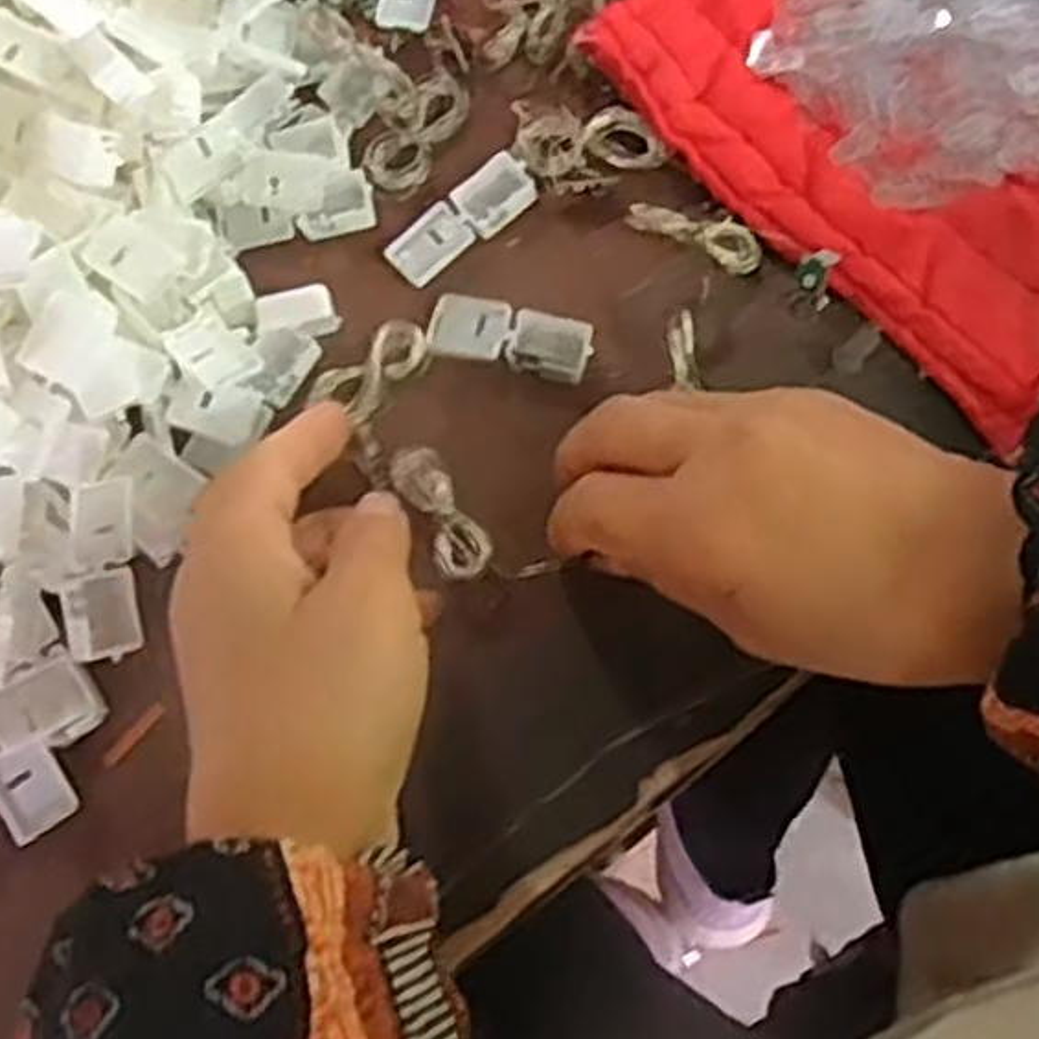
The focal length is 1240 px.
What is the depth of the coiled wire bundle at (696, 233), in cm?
41.5
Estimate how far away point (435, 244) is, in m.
0.425
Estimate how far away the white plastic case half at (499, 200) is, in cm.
43.2
